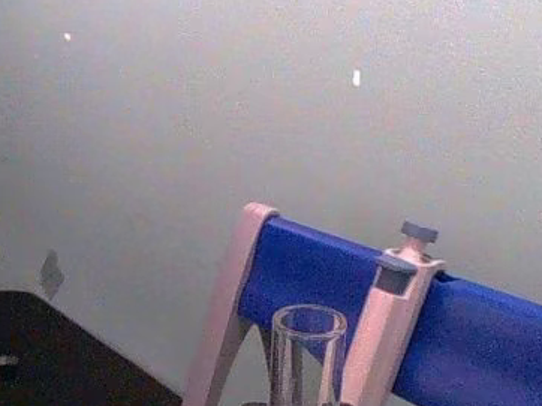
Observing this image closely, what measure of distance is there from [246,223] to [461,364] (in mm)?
167

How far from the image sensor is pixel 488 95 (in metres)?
0.387

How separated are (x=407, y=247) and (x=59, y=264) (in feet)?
2.147

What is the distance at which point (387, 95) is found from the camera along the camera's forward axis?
0.440 m

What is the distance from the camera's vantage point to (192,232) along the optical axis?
61.9 centimetres

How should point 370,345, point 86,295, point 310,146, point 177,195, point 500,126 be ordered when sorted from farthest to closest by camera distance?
point 86,295 → point 177,195 → point 310,146 → point 500,126 → point 370,345

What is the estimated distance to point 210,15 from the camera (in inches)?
22.17

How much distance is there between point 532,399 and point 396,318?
7.0 centimetres

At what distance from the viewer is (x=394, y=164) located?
44.2 centimetres

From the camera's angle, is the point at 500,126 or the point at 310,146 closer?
the point at 500,126

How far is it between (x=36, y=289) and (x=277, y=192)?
529 millimetres

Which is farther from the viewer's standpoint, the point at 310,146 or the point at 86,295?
the point at 86,295

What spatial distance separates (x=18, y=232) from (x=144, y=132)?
0.374 m

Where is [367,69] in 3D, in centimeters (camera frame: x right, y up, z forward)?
(7.3, 10.0, 45.0)

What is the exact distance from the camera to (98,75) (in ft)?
2.316

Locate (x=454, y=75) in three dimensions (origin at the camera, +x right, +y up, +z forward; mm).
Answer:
(124, 86, 403)

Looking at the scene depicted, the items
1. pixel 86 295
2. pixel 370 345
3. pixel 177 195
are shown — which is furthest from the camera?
pixel 86 295

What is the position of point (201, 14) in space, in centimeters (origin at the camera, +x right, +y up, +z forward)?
(-6.6, 17.9, 57.1)

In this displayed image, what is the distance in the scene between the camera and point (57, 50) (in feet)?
2.493

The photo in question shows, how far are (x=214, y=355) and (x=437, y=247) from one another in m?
0.176

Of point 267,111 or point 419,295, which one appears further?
point 267,111

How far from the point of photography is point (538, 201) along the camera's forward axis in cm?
37.1

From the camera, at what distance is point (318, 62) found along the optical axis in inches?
18.96
